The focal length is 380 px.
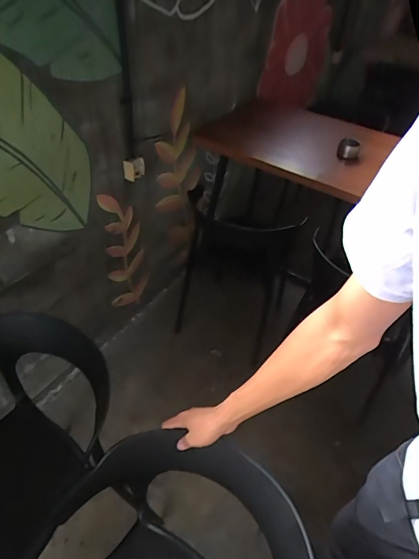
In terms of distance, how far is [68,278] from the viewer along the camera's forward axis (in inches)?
53.77

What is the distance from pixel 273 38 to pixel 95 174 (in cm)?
145.7

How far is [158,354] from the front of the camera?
174.6 centimetres

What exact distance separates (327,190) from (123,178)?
2.569 feet

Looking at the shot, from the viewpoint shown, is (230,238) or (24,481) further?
(230,238)

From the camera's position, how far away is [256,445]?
131.8 centimetres

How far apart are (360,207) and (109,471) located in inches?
24.07

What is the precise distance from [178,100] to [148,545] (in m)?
1.458

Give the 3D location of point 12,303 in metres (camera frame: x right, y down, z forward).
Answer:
(-0.614, 0.076, 1.196)

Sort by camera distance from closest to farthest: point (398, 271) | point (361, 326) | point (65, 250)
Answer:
point (398, 271) → point (361, 326) → point (65, 250)

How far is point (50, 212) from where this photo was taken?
116.4 cm

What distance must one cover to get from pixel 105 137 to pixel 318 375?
99.1 cm

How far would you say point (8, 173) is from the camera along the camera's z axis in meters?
0.976

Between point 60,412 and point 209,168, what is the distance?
1.301 metres

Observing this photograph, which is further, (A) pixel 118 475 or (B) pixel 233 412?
(A) pixel 118 475

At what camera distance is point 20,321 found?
2.838 ft

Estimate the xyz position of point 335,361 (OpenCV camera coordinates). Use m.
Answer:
(0.169, 0.110, 0.517)

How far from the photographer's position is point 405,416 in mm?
1374

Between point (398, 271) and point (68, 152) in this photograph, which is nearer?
point (398, 271)

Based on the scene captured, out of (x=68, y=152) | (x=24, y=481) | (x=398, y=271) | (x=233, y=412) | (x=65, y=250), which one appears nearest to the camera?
(x=398, y=271)

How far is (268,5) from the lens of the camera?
6.395ft

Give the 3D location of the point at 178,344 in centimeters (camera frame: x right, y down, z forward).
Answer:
(-14.2, 29.3, 174.0)

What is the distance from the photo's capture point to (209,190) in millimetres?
2015
